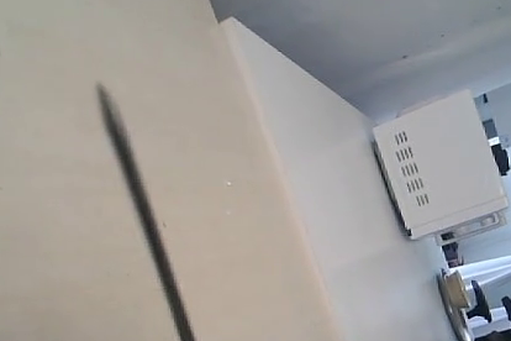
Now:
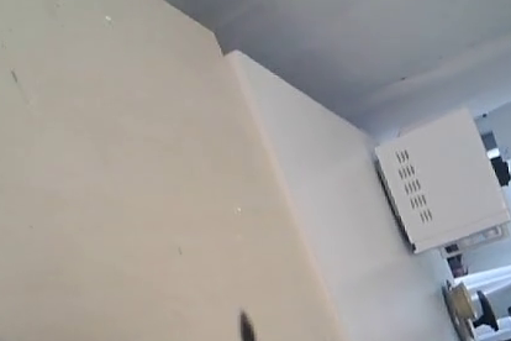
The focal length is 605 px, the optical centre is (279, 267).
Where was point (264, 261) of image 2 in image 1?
[255, 239]
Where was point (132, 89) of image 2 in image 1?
[119, 51]
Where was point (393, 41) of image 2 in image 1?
[396, 20]
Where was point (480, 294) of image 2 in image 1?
[475, 284]
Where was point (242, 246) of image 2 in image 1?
[232, 222]
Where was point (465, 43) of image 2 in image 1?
[470, 25]
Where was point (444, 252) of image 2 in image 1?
[440, 239]
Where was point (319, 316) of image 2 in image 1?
[310, 299]
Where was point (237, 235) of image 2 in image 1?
[227, 211]
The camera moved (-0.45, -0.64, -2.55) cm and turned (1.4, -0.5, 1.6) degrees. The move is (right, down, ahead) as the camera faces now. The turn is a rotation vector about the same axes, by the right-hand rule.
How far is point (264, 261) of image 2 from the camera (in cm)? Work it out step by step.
Same point in image 1: (255, 239)
Lens distortion: small
Without the rotation = (255, 239) rotated by (-1.4, 0.5, -1.6) degrees = (260, 254)
Disparity in y = 254 - 261 = -7 px, too small to triangulate
Depth by eye ~ 68.6 cm
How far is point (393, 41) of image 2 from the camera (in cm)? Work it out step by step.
Same point in image 1: (396, 20)
Lens distortion: small
Without the rotation = (396, 20) rotated by (-1.4, 0.5, -1.6) degrees = (394, 33)
Disparity in y = 33 - 41 = -8 px, too small to triangulate
Depth by eye ~ 139.1 cm
